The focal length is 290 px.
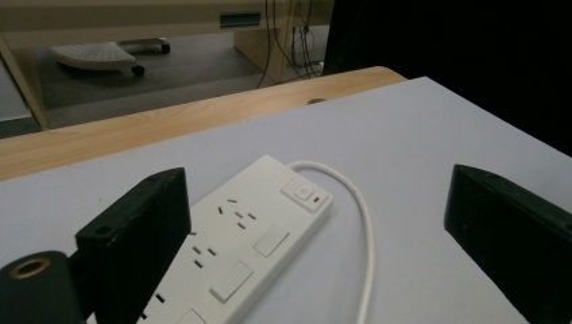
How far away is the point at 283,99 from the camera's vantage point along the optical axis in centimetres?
47.8

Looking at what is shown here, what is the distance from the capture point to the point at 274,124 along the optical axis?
385 millimetres

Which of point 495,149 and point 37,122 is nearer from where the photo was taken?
point 495,149

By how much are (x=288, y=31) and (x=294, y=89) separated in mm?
1200

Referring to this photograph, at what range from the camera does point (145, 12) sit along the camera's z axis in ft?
3.837

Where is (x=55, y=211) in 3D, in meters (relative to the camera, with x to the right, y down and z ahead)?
(-0.198, 0.042, 0.249)

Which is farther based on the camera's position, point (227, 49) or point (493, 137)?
point (227, 49)

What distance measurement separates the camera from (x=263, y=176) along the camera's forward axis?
0.280 metres

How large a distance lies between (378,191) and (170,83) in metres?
1.558

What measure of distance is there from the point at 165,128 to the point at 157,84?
1.374 meters

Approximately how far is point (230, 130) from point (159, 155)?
8.9cm

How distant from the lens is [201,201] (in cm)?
24.8

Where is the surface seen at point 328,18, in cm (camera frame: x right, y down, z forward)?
(23.6, -81.0, 164.2)

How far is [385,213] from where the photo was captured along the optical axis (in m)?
0.299

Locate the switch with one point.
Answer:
(304, 193)

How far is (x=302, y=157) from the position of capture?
345 mm

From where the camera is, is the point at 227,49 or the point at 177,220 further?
the point at 227,49

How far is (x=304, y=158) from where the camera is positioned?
0.344 metres
